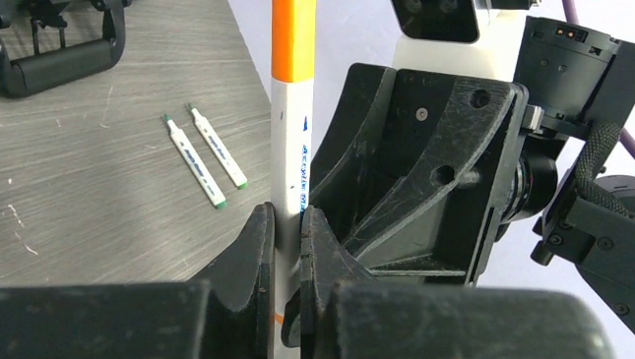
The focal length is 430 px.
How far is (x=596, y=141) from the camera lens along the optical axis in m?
0.223

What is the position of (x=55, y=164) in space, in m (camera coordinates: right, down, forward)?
(-0.200, -0.011, 0.312)

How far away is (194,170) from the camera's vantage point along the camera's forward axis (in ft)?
1.413

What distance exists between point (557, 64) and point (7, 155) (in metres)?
0.348

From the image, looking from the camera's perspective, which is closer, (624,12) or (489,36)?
(489,36)

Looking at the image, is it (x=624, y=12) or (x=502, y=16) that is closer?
(x=502, y=16)

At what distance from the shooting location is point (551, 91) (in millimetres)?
223

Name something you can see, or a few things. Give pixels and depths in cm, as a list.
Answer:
- pen (290,138): 12.9 cm

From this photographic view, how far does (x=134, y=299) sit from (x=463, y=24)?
0.603ft

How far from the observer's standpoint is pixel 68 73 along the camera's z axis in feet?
1.064

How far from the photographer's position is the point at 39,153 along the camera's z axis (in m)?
0.304

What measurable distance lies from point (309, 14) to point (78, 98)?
30.3 centimetres

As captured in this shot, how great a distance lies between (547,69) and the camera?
0.221m

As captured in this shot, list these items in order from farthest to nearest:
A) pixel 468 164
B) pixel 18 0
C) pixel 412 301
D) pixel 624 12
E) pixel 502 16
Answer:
1. pixel 624 12
2. pixel 18 0
3. pixel 502 16
4. pixel 468 164
5. pixel 412 301

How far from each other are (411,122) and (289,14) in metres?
0.092

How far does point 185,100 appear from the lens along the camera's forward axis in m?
0.456

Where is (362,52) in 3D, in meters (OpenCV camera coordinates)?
(0.060, -0.171, 0.572)

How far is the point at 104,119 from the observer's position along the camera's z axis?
14.21 inches
